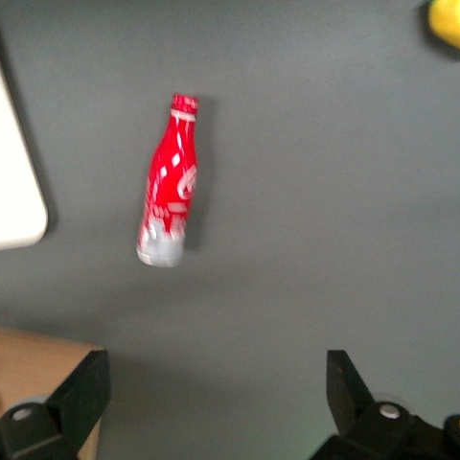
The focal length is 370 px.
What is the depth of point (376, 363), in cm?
51.4
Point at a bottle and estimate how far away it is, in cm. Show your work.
Position in the image: (171, 185)
Edge pixels: (155, 266), (187, 95)
Span in pixels = sqrt((187 - 155)^2 + (266 - 95)^2) = 174 px
Physical span: about 19.2 cm
Depth = focal length * physical span / span in pixels = 370 * 19.2 / 174 = 40.8 cm
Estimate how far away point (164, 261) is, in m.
0.425
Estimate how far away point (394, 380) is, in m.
0.524
